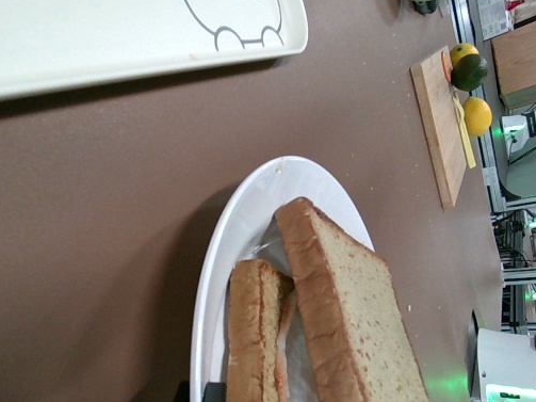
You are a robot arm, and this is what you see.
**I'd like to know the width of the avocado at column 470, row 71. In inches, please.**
2.3 inches

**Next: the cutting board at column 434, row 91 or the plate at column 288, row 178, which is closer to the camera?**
The plate

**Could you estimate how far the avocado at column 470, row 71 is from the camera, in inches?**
32.6 inches

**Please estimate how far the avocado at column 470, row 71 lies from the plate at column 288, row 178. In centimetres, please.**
83.4 centimetres

